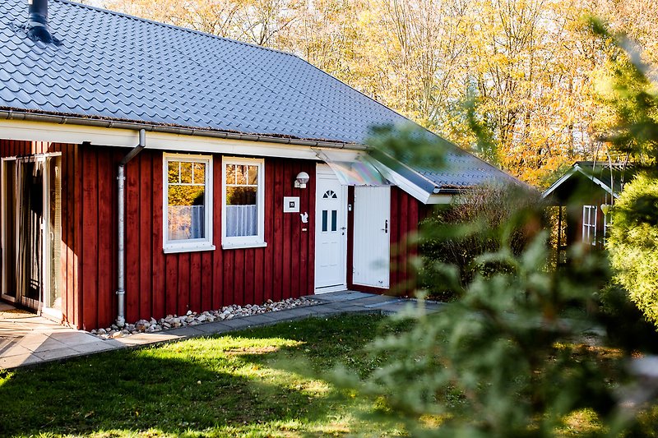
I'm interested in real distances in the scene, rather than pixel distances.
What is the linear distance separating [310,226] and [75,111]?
5217 mm

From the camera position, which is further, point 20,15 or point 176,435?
point 20,15

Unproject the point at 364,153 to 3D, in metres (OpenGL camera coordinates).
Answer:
(0.08, 0.15, -1.36)

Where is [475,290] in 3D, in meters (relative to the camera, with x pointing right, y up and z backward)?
(0.26, -0.13, -1.04)

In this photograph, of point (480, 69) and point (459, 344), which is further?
point (480, 69)

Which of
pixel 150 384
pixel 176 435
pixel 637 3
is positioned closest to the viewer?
pixel 176 435

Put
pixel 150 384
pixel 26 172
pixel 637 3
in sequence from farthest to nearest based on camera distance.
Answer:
pixel 637 3 → pixel 26 172 → pixel 150 384

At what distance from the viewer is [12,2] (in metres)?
11.0

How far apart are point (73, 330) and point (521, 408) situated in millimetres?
8426

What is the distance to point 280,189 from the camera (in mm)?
11078

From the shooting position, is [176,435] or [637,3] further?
[637,3]

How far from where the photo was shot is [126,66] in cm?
1062

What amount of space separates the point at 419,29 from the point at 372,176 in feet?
66.0

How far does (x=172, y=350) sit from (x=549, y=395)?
707 cm

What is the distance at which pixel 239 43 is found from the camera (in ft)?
51.1

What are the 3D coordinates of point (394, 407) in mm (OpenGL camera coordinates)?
(111, -319, -985)

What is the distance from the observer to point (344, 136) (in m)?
11.9

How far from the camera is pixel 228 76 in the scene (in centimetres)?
1273

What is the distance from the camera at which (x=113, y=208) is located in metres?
8.52

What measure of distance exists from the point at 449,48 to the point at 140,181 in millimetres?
13909

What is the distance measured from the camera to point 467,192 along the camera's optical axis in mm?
10852

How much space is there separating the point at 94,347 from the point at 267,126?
4978mm

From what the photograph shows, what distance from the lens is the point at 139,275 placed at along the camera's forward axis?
882cm
